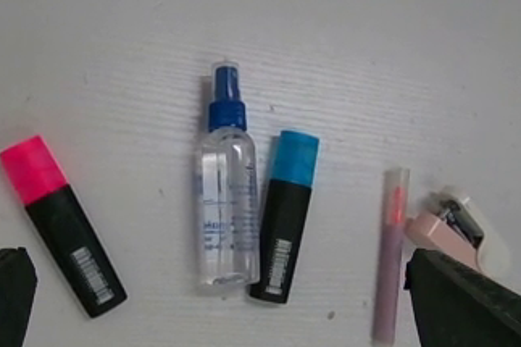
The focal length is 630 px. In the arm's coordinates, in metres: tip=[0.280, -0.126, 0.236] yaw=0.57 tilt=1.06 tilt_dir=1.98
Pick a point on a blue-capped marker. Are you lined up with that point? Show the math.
Blue-capped marker: at (289, 196)
Spot straight below the gripper: (125, 278)
Offset right in the image ≈ 0.096 m
Offset up in the image ≈ 0.049 m
Image right, in the arm's axes = (cos(yaw), sin(yaw)) = (cos(0.57), sin(0.57)) = (0.842, 0.540)
Image up, in the arm's axes = (-sin(yaw), cos(yaw)) = (-0.540, 0.842)
Move = offset right × image right + offset up × image up = 0.096 × (0.842, 0.540) + 0.049 × (-0.540, 0.842) = (0.054, 0.093) m
New position = tip + move = (0.280, -0.126) + (0.054, 0.093) = (0.334, -0.033) m
Length of the move = √(0.054² + 0.093²) = 0.108 m
Lined up (within 0.02 m)? 0.108 ≥ 0.02, so no
